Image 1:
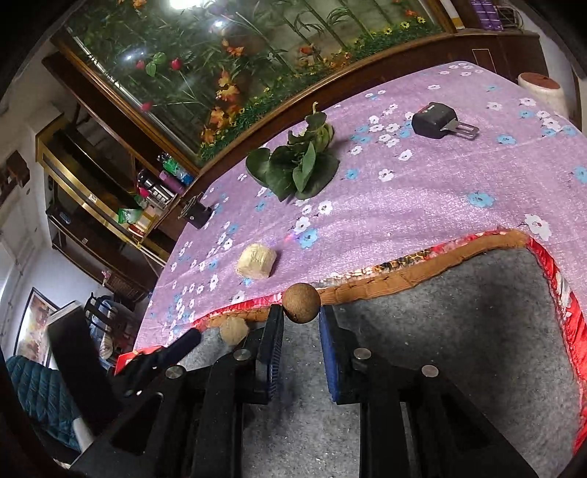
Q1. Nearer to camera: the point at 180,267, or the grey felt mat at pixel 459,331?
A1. The grey felt mat at pixel 459,331

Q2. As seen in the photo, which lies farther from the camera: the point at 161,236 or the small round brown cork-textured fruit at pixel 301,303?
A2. The point at 161,236

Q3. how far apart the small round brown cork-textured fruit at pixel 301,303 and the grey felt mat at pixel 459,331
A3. 9.5 centimetres

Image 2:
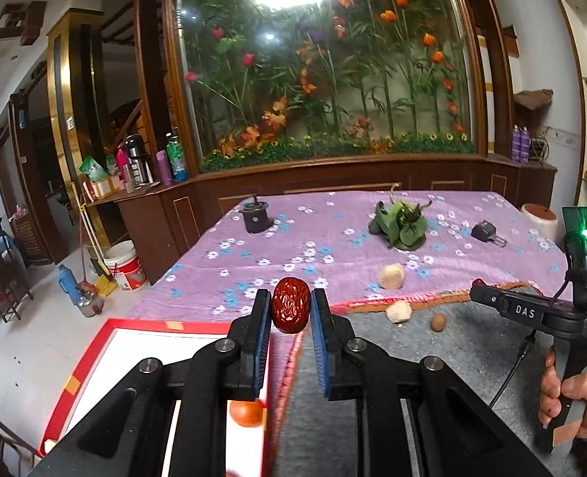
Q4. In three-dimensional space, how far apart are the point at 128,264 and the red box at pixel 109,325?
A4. 167.6 centimetres

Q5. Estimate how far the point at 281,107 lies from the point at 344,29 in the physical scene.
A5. 59.4 centimetres

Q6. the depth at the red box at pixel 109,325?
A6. 30.2 centimetres

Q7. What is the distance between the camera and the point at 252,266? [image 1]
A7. 23.6 centimetres

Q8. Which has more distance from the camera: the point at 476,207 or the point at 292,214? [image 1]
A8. The point at 292,214

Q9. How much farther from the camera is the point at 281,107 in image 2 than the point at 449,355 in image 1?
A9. 118.1 centimetres

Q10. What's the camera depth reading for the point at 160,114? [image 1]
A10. 107.9 centimetres

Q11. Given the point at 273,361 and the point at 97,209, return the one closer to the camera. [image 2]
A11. The point at 273,361

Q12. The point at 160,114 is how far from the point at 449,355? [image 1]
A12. 171.6 centimetres

